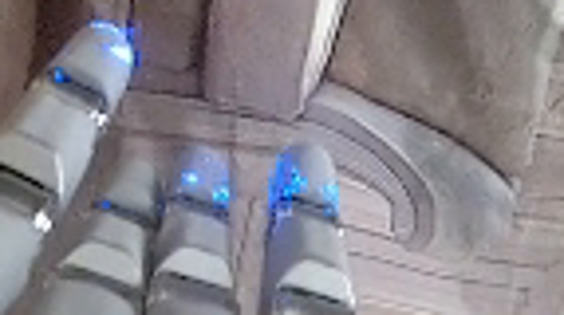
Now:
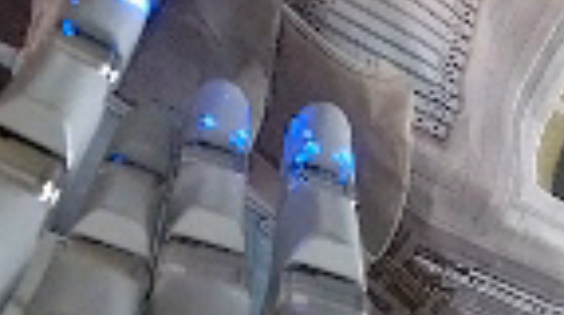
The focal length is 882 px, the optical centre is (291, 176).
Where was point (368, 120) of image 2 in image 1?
out of view
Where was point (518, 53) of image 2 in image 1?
out of view
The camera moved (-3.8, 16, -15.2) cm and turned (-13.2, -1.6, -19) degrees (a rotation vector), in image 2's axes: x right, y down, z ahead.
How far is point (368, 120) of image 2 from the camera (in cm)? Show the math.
Match in image 1: out of view, so can't triangulate
Depth ~ 77.3 cm
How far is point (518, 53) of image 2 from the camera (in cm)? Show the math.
Match in image 1: out of view, so can't triangulate
Depth ~ 82.5 cm
